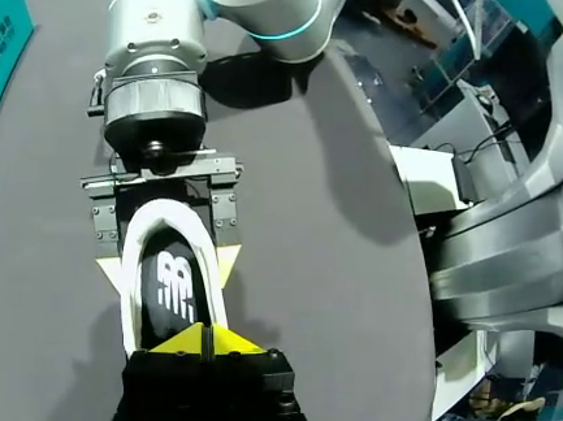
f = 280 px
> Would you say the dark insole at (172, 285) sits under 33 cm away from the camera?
yes
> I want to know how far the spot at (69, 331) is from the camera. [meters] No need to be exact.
approx. 0.19 m
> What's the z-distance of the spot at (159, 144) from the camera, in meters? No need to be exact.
approx. 0.16 m
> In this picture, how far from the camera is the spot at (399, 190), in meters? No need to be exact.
approx. 0.40 m
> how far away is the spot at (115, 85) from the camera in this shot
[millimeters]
approx. 135 mm
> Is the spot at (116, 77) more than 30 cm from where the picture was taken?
no
